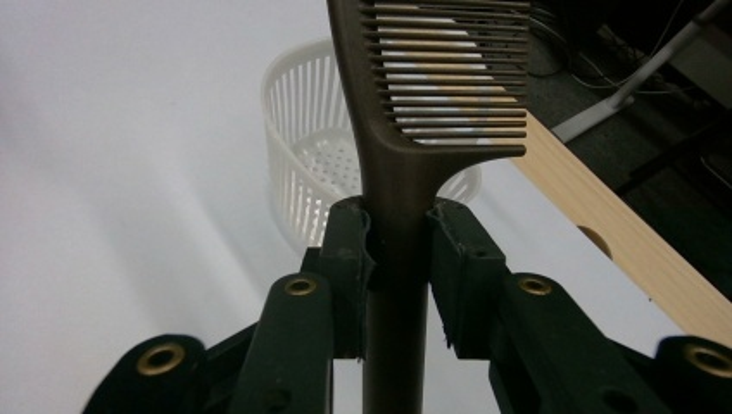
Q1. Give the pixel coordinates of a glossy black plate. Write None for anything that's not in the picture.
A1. None

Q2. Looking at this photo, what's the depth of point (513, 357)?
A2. I'd estimate 6.7 cm.

